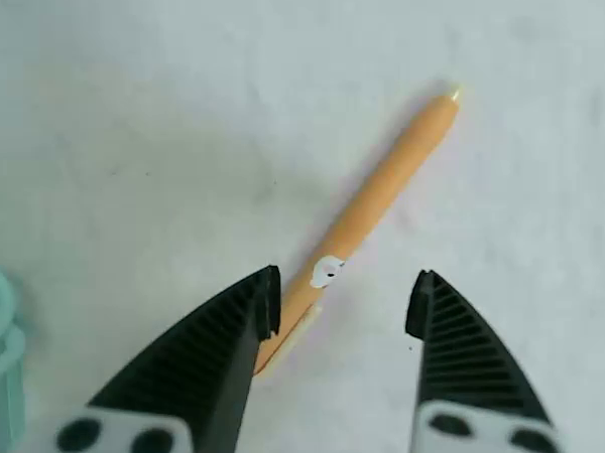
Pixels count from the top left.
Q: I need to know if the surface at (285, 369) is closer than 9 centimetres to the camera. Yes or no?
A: No.
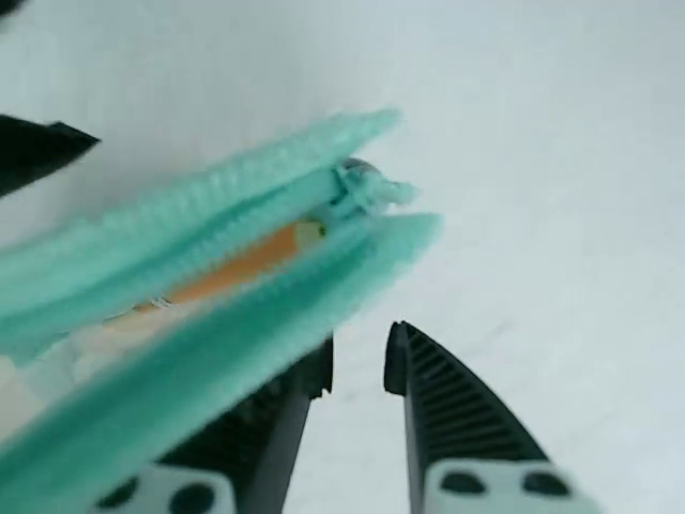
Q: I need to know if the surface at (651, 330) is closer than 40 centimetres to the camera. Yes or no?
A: Yes.
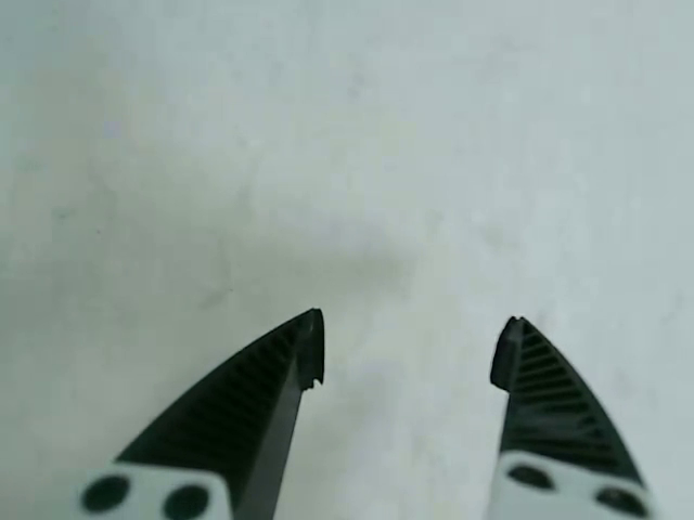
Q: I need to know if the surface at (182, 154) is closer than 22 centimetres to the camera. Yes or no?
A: Yes.
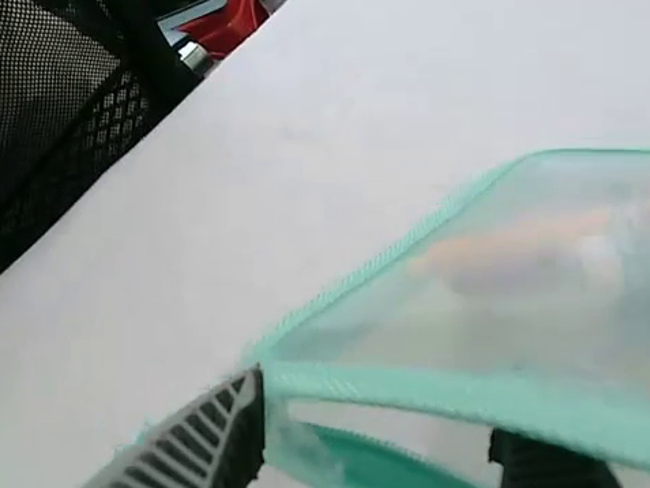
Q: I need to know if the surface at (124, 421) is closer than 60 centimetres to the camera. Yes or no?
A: Yes.
